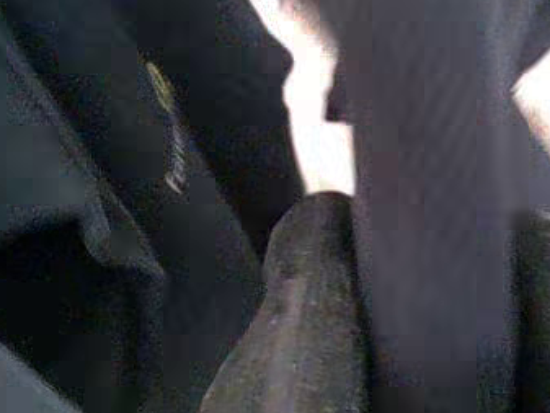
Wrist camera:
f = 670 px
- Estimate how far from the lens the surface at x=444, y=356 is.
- approx. 6.2cm
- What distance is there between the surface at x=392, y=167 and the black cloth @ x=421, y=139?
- approx. 0.4cm
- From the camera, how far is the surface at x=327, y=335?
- approx. 6.2cm
